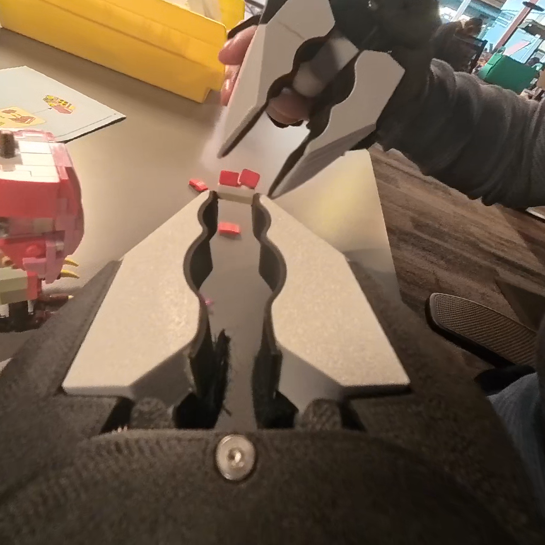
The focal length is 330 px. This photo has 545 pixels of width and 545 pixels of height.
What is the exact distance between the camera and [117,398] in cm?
6.3

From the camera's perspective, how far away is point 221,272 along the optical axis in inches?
9.13

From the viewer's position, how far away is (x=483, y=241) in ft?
7.43

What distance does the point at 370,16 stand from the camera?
0.532 ft

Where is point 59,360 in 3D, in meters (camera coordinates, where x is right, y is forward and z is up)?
(-0.044, 0.067, -0.018)

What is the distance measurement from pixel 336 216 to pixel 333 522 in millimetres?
324

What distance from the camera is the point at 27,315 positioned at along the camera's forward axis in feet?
0.48

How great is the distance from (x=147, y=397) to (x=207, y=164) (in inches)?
11.52

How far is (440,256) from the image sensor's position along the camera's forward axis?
6.228ft

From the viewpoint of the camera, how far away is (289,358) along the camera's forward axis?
0.07 meters

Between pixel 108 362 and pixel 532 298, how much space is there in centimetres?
235.8

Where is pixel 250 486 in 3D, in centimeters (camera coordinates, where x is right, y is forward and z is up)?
(-0.4, 5.2, -3.0)

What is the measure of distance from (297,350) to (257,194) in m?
0.08

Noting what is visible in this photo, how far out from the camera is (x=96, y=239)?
20.3 centimetres

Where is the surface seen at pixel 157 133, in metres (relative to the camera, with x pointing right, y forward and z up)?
(-0.121, 0.322, 0.146)

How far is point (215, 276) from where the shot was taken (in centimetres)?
22.6

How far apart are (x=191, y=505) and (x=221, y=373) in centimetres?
13.7

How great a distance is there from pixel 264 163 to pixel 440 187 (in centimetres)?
277.6
